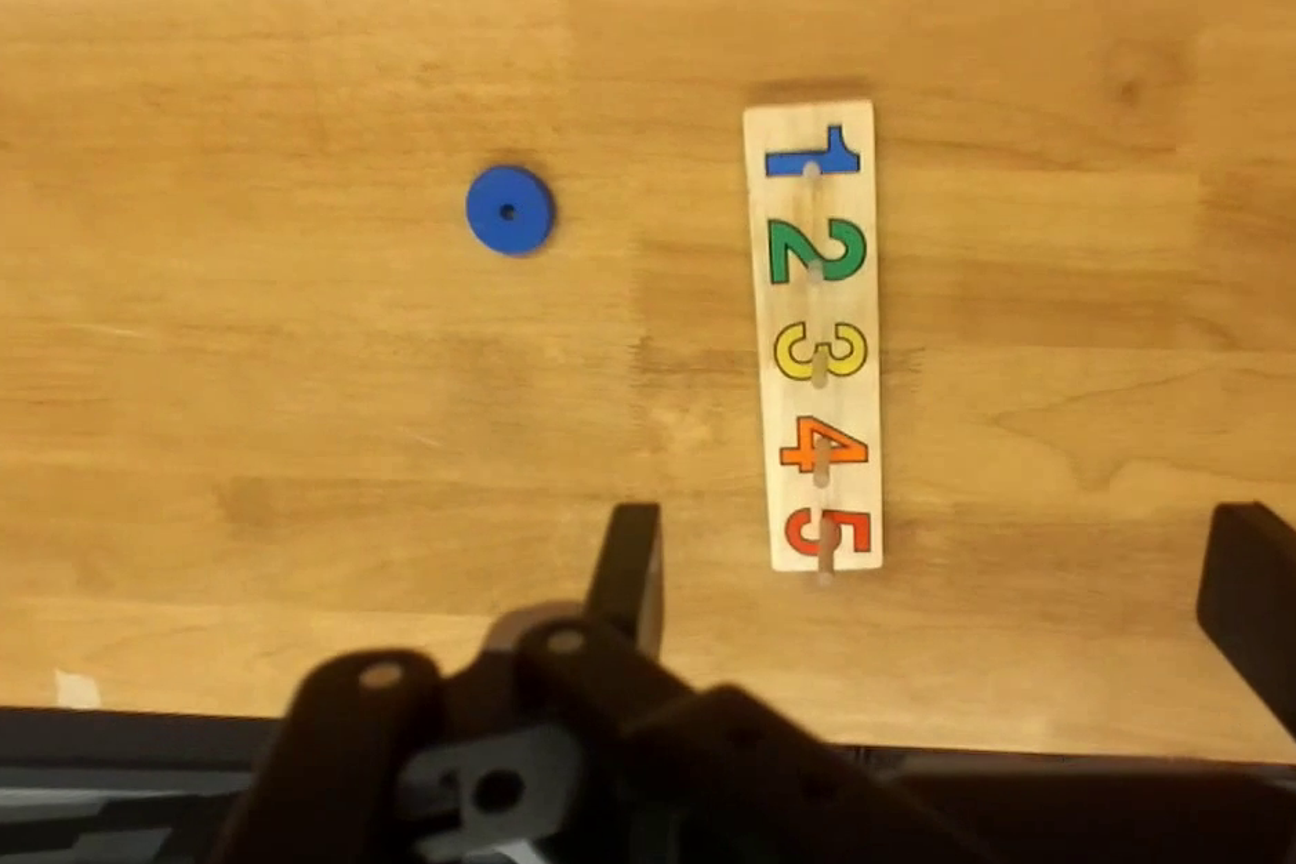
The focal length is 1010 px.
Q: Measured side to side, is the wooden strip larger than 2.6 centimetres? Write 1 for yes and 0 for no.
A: 1
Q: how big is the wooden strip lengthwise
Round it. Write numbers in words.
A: Twenty-two centimetres.
